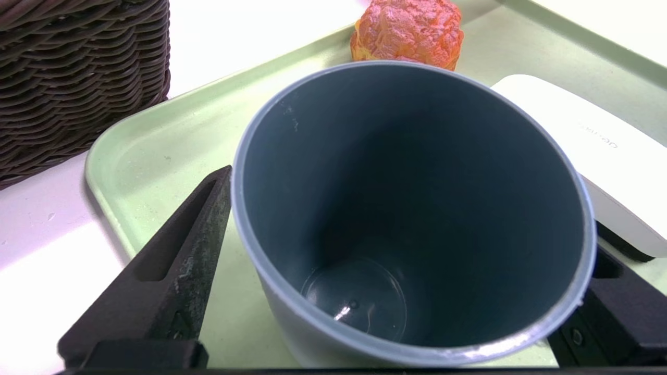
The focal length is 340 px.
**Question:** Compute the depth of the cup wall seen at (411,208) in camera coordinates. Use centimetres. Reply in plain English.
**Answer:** Looking through the camera, the cup wall seen at (411,208) is about 12.4 cm away.

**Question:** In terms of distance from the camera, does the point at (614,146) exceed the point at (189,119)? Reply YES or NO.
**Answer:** NO

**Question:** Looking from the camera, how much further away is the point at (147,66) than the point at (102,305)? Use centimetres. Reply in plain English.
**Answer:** The depth offset of the point at (147,66) relative to the point at (102,305) is 11.0 cm.

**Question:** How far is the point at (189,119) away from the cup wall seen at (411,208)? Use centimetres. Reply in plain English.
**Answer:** The distance from the point at (189,119) to the cup wall seen at (411,208) is 15.9 cm.

